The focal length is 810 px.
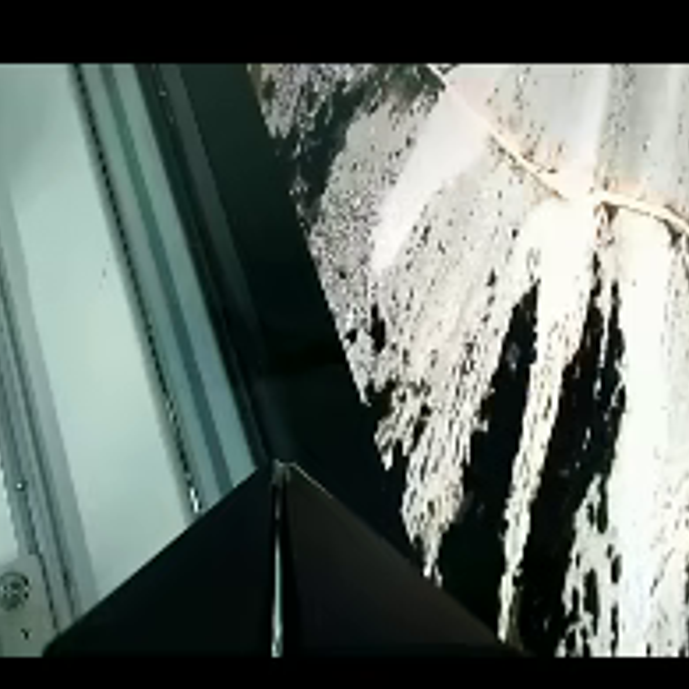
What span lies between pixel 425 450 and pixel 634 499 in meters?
0.096

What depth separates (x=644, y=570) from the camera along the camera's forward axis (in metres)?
0.363

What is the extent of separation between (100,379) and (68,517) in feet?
0.275

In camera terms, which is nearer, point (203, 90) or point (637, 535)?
point (637, 535)

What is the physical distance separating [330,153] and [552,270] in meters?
0.144

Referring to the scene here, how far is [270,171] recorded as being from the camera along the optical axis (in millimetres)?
479

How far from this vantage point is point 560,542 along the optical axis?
14.75 inches

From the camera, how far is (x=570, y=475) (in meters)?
0.381

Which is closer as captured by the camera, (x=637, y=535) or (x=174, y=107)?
(x=637, y=535)

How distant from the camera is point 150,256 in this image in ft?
1.610

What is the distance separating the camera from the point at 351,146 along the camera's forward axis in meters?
0.464

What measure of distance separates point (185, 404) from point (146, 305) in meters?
0.071

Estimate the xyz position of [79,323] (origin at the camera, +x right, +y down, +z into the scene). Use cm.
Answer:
(-16.4, -1.4, 49.1)

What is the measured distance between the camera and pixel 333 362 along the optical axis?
1.415ft

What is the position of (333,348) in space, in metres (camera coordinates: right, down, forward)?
(-0.006, 0.002, 0.434)

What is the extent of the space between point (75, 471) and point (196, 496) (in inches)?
3.06

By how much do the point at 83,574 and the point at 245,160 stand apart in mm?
258

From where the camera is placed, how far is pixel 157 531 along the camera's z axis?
43.2 cm

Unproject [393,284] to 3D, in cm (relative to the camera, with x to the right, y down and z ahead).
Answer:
(2.6, -3.1, 43.3)

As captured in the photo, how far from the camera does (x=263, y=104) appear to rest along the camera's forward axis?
49.2 centimetres
